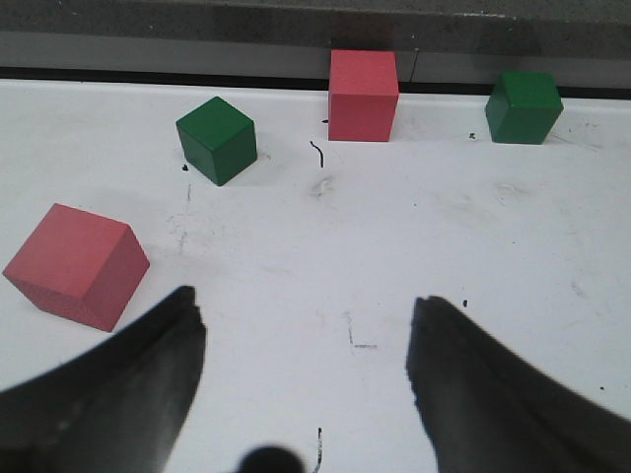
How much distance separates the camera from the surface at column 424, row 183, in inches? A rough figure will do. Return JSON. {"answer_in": 18}
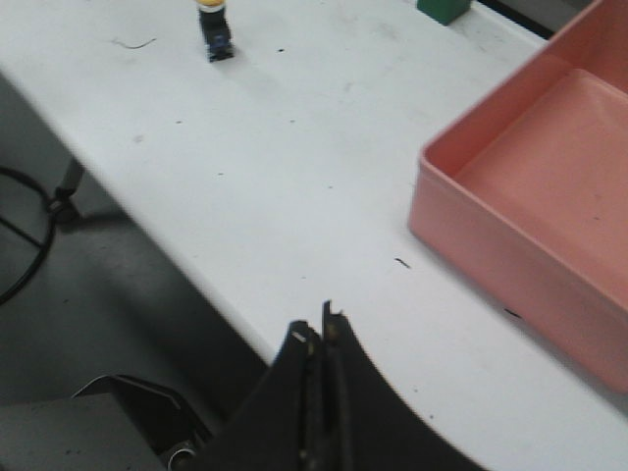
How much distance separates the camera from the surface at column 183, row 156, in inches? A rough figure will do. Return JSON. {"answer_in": 19}
